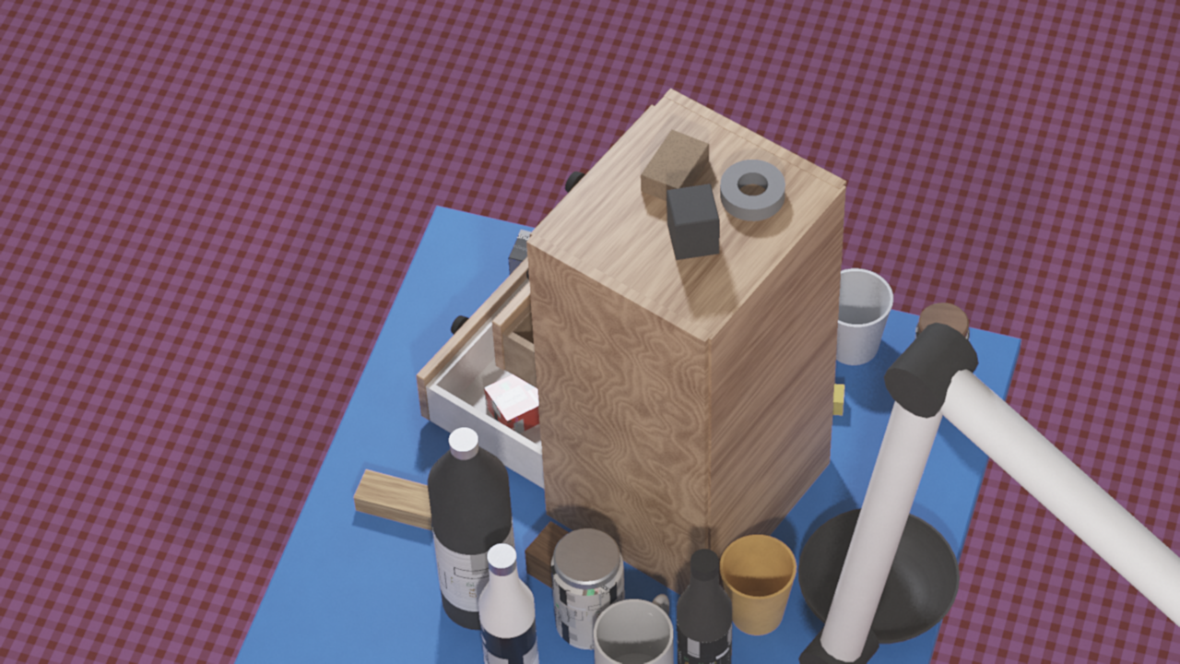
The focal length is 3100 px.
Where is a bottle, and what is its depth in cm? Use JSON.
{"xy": [704, 614], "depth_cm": 330.8}
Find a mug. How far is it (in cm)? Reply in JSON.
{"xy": [634, 633], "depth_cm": 342.7}
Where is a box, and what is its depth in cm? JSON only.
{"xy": [675, 164], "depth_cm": 320.2}
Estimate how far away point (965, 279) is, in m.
4.823
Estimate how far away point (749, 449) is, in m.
3.355
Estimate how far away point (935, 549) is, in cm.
350.2
